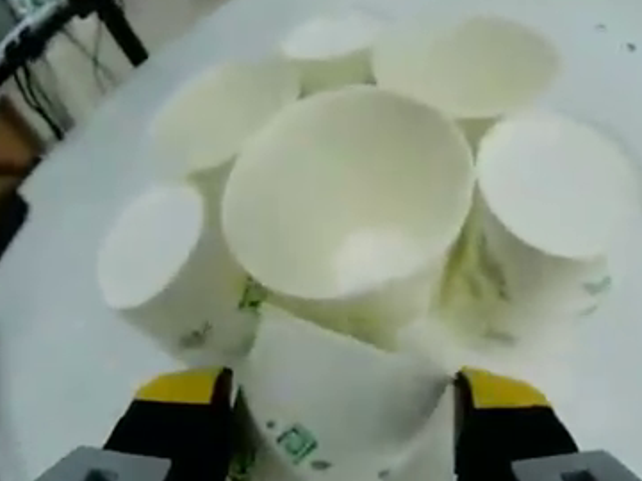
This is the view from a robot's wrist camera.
### Estimate the distance between the camera and point (209, 203). Measure in inches. Roughly is fine. Return JSON.
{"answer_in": 5}

### In this picture, how far from the camera is point (498, 54) in inches? Roughly is fine. Return JSON.
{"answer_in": 4}

### Depth estimate for point (487, 230), please. Measure in inches. Roughly is fine. Return JSON.
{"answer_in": 3}

### Is point (47, 348) nearer the camera than point (164, 129), or is it the reverse? Return JSON.
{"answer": "point (164, 129)"}

### how far apart point (175, 159) and point (621, 138)
Measure in inches. Roughly is fine. Return JSON.
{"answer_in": 10}

### In this picture, how far from the camera is point (175, 159) in inches? Roughly is fine. Return JSON.
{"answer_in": 5}

